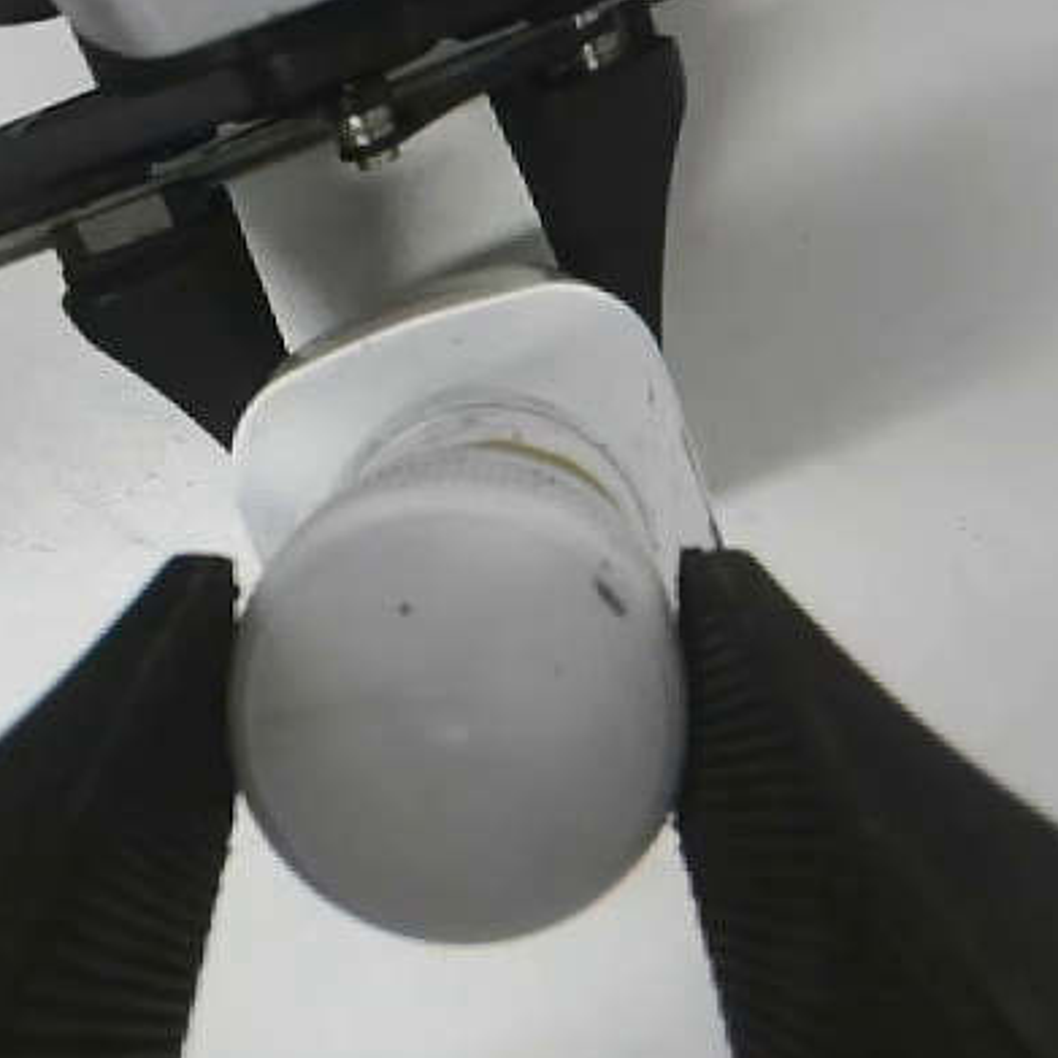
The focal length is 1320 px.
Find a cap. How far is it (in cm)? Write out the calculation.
Position in the image: (455, 723)
Edges: (429, 454), (483, 941)
Size in pixels = √((483 - 429)² + (941 - 454)²) = 490 px
Real size ≈ 3.9 cm
Distance from the camera = focal length × real size / size in pixels = 1320 × 3.9 / 490 = 10.5 cm
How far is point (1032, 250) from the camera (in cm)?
24.3
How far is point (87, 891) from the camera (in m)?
0.074
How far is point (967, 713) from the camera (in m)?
0.255
